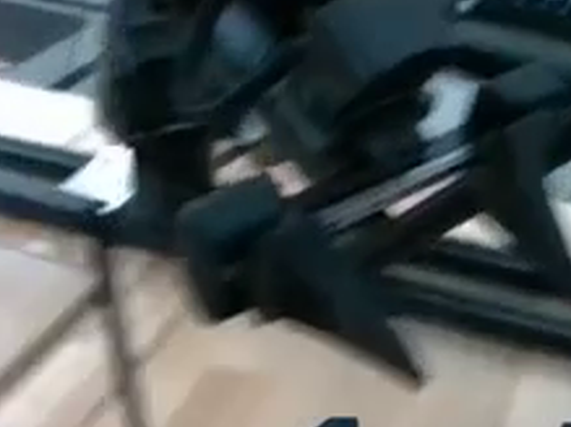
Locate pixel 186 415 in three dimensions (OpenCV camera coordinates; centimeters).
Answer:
(-5.4, 11.2, 46.5)

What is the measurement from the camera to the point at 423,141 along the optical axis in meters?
0.351

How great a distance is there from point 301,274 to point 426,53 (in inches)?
3.72

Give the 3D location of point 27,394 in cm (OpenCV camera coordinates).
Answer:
(-14.4, 10.3, 48.5)

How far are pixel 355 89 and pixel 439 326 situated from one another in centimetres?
24.6

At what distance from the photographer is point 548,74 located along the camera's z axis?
357mm

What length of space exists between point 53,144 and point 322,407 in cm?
32.8

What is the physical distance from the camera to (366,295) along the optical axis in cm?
32.0

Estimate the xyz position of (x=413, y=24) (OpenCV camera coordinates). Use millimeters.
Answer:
(48, -69, 316)

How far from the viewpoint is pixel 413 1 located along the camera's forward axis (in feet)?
1.051

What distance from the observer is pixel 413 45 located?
0.312 metres

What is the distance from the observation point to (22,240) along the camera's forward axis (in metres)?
0.611

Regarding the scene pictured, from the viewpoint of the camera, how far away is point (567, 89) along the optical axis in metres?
0.358

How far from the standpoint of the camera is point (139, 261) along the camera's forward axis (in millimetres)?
585

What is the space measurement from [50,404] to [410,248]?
0.239 meters

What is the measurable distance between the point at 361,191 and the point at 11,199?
366mm

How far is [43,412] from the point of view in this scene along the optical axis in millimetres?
472

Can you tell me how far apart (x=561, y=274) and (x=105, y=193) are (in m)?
0.362
